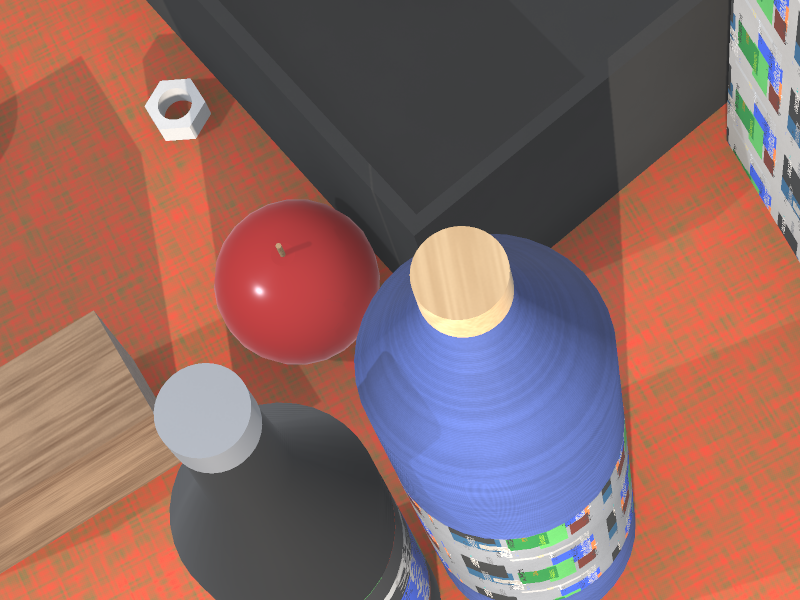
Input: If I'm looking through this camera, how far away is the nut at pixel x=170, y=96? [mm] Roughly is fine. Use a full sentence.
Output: The camera sees the nut at pixel x=170, y=96 at a depth of 991 mm.
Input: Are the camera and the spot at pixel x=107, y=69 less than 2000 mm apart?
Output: Yes.
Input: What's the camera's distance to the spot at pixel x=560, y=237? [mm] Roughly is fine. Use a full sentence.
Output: The distance between the lens and the spot at pixel x=560, y=237 is 944 mm.
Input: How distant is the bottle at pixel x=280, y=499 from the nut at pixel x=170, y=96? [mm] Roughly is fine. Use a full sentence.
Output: The distance of the nut at pixel x=170, y=96 from the bottle at pixel x=280, y=499 is about 363 mm.
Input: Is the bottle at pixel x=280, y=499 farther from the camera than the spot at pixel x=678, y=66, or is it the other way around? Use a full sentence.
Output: Checking the bottle at pixel x=280, y=499 against the spot at pixel x=678, y=66, the farther from the camera turns out to be the spot at pixel x=678, y=66.
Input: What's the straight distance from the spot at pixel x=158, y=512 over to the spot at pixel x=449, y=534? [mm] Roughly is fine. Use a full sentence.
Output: Going straight from the spot at pixel x=158, y=512 to the spot at pixel x=449, y=534 covers 210 mm.
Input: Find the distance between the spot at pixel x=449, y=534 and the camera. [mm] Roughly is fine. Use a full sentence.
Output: The photo places the spot at pixel x=449, y=534 at a depth of 760 mm.
